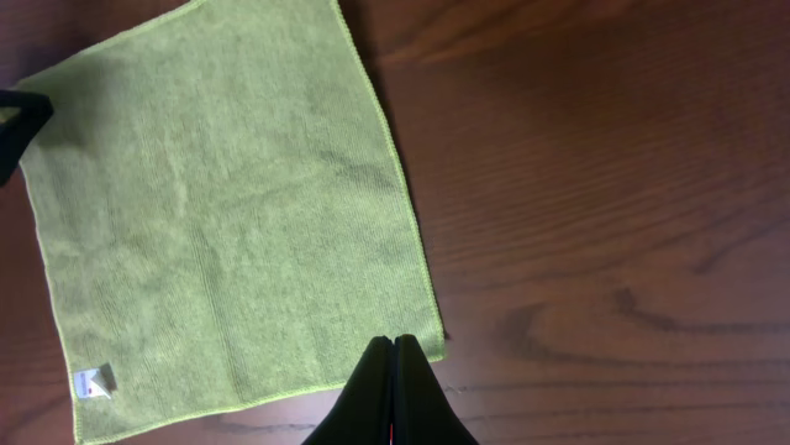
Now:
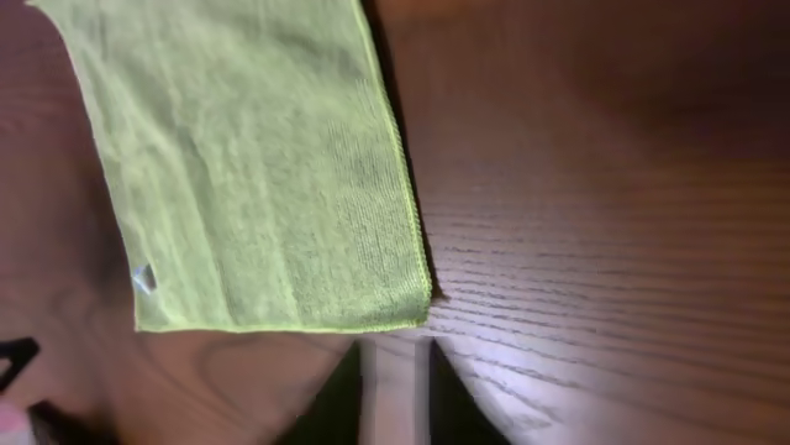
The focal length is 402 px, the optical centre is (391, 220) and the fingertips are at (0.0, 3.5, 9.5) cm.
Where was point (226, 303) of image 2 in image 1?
[229, 382]
